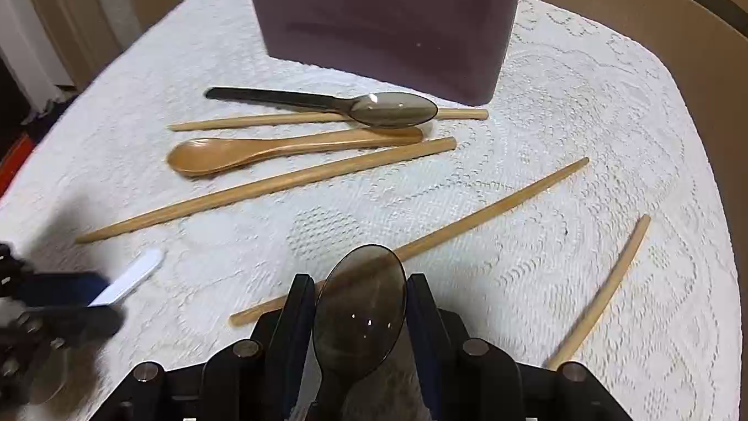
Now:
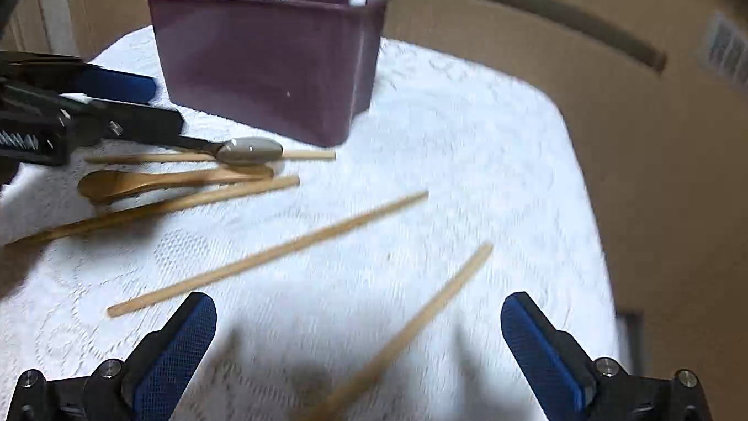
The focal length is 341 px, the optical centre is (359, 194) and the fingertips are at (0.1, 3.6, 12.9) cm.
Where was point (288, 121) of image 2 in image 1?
[424, 74]
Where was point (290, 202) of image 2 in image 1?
[450, 169]
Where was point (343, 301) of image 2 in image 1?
[525, 283]
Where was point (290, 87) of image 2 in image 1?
[429, 34]
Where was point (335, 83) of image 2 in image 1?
[487, 29]
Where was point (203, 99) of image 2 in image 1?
[312, 50]
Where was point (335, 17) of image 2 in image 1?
out of view
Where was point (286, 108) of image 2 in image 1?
[422, 58]
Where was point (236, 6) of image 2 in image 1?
out of view
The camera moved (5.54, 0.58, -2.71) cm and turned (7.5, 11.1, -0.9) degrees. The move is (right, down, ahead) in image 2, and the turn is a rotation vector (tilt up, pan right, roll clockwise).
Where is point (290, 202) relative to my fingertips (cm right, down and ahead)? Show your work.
Match in image 1: (450, 169)
Lens distortion: small
With the camera's turn undone = (450, 169) rotated by (-7.5, -11.1, 0.9) degrees = (382, 215)
Disparity in x = 382 − 290 = 92 px
Pixels from centre = 382 − 359 = 23 px
Depth = (focal length × move right − pixels from centre × move ahead) / disparity = (341 × 5.54 − 23 × (-2.71)) / 92 = (1889.14 − (-62.33)) / 92 = 1951.47 / 92 = 21.2 cm
Right of the camera = (x − centre x) × depth / focal length = (290 − 359) × 21.2 / 341 = -4.3 cm
Down from the camera = (y − centre y) × depth / focal length = (202 − 194) × 21.2 / 341 = 0.5 cm
Offset = (right, down, depth) − fingertips = (-4.3, 0.5, 21.2) − (0.1, 3.6, 12.9) = (-4.4, -3.1, 8.3) cm
Between the fingers? no
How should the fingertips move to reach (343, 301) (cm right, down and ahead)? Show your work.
Match in image 1: (525, 283)
Lens distortion: too large to triangulate
Depth by eye ≈ 16.6 cm
Right of the camera ≈ -0.8 cm
Down from the camera ≈ 5.4 cm
Offset = (right, down, depth) − fingertips = (-0.8, 5.4, 16.6) − (0.1, 3.6, 12.9) = (-0.9, 1.8, 3.7) cm
Between the fingers? no
